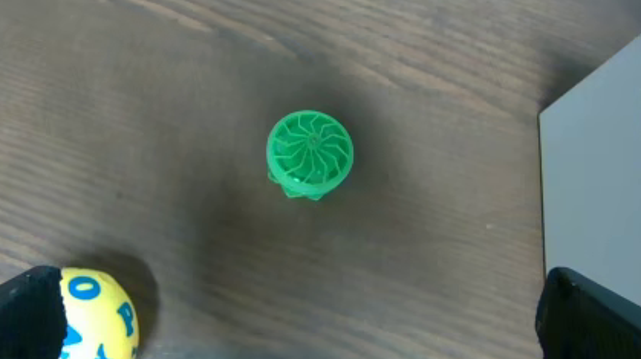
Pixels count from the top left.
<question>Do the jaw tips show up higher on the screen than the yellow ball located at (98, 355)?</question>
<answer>Yes.</answer>
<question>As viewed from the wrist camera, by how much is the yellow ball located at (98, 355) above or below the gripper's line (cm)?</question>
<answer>The gripper's vertical error to the yellow ball located at (98, 355), expressed in its own frame, is 10.6 cm down.</answer>
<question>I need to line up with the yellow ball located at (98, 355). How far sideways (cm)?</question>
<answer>Taken left-right from the claw, the yellow ball located at (98, 355) is located 8.1 cm to the left.</answer>
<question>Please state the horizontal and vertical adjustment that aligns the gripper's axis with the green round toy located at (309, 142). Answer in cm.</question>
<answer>To center the green round toy located at (309, 142) on the tool axis, the gripper moves 0.9 cm to the right and 7.0 cm down.</answer>
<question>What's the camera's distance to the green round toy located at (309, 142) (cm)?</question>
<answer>The green round toy located at (309, 142) has a depth from the camera of 29.5 cm.</answer>
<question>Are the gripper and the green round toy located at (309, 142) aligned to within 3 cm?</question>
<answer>no</answer>
